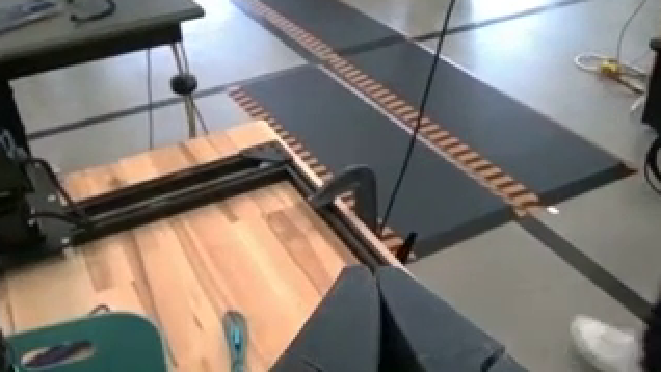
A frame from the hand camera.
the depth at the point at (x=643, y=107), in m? roughly 2.87 m
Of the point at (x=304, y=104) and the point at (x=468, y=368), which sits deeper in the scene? the point at (x=304, y=104)
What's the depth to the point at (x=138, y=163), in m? roughly 1.01 m
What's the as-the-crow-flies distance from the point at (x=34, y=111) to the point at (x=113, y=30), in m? roughly 2.14 m
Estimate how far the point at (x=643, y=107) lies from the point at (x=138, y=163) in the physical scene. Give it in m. roughly 2.47 m
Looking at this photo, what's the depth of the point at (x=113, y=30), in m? roughly 1.12 m
